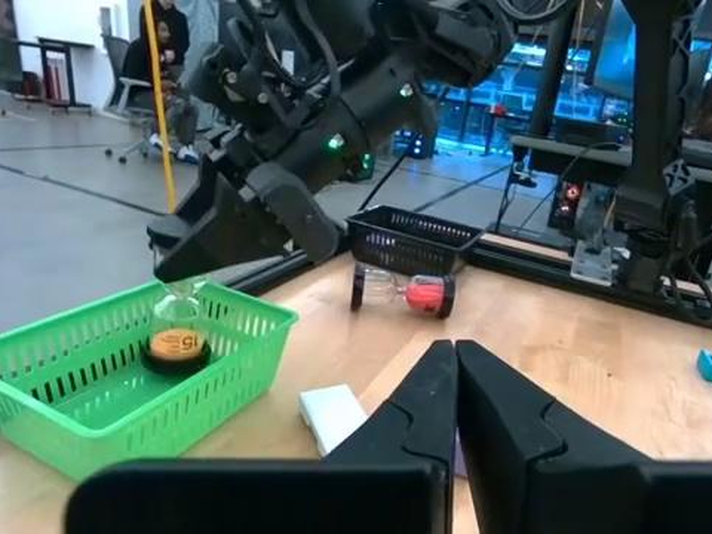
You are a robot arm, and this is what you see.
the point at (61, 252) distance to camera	2554mm
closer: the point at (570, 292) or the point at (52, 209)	the point at (570, 292)
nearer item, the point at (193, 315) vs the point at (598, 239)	the point at (193, 315)
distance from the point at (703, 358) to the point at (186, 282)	457mm
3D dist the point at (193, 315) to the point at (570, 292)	442mm
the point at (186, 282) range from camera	333mm
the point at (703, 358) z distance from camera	421mm
